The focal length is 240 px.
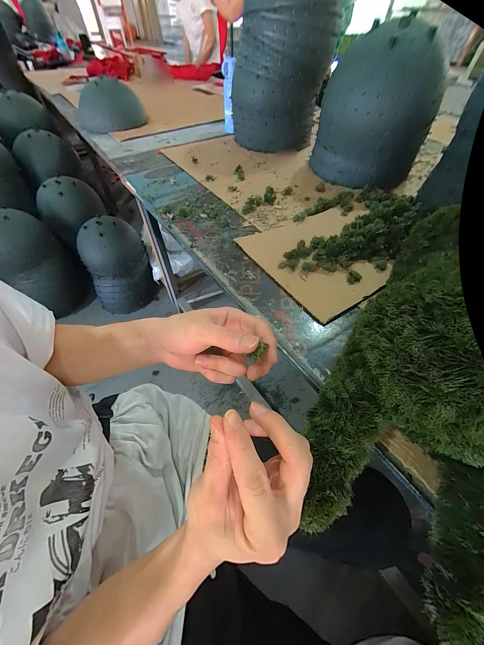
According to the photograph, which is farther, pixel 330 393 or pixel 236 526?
pixel 330 393

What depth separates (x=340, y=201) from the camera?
672mm

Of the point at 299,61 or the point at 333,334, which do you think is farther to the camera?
the point at 299,61

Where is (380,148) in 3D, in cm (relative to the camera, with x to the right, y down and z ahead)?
(37.2, -47.0, 65.9)

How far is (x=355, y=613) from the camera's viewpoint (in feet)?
2.302

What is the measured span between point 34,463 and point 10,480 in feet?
0.065

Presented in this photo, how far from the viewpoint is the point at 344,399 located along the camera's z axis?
0.303 metres

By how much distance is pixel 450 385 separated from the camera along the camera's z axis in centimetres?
21.5

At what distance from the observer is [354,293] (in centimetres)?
49.0

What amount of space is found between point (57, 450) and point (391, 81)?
0.935m

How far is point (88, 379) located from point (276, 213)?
60.4 centimetres

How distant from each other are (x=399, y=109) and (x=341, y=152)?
0.505 ft

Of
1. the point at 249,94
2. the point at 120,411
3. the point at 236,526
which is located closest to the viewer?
the point at 236,526

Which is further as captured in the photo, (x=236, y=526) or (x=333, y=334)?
(x=333, y=334)

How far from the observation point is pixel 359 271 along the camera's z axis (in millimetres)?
513

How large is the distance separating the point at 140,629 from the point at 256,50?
1.211 m

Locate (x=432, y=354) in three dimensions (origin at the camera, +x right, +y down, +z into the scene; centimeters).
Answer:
(17.5, 2.9, 22.5)

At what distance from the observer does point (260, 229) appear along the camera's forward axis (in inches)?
25.32

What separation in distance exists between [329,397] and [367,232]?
1.348 feet

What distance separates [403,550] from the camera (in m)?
0.331

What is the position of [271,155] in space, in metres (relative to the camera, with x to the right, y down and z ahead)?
(0.110, -0.633, 0.924)

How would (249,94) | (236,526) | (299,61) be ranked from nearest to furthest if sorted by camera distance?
(236,526)
(299,61)
(249,94)

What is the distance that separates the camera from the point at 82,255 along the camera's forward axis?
50.22 inches
